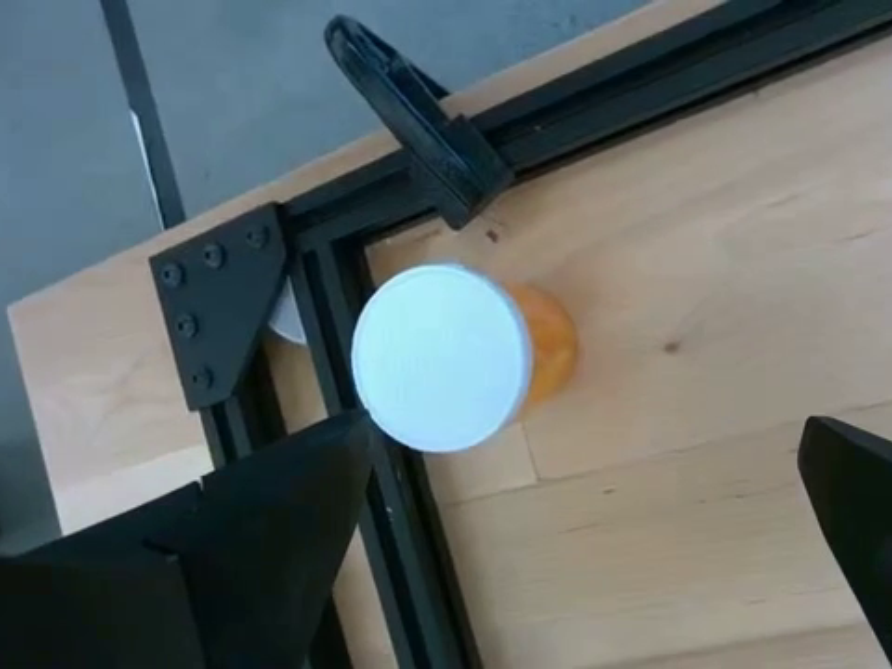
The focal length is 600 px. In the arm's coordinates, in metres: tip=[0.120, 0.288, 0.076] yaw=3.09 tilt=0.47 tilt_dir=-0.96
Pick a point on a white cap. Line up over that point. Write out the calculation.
White cap: at (443, 341)
Where the gripper would land: (648, 402)
Offset right in the image ≈ -0.040 m
Offset up in the image ≈ 0.019 m
Image right, in the arm's axes = (cos(yaw), sin(yaw)) = (cos(3.09), sin(3.09)) = (-0.999, 0.052)
Image up, in the arm's axes = (-sin(yaw), cos(yaw)) = (-0.052, -0.999)
Move = offset right · image right + offset up · image up = -0.040 · (-0.999, 0.052) + 0.019 · (-0.052, -0.999) = (0.039, -0.021) m
Goal = tip + move = (0.120, 0.288) + (0.039, -0.021) = (0.159, 0.267) m
Length of the move = √(0.039² + (-0.021)²) = 0.044 m
Lined up before the move (within 0.02 m)? 0.044 ≥ 0.02, so no
